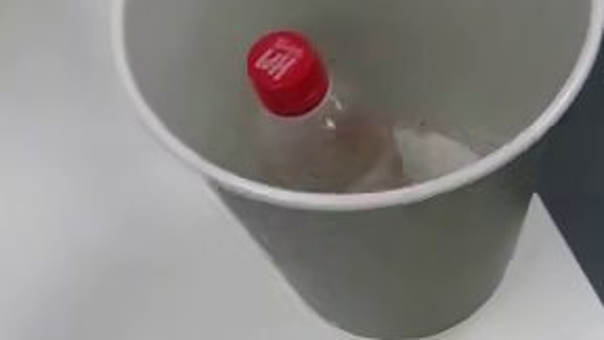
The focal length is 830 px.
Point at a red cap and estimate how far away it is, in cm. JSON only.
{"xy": [284, 72], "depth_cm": 33.1}
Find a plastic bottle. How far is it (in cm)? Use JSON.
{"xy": [300, 131], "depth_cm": 35.3}
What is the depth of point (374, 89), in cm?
54.7
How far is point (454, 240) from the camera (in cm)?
37.5
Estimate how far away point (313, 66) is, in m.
0.334
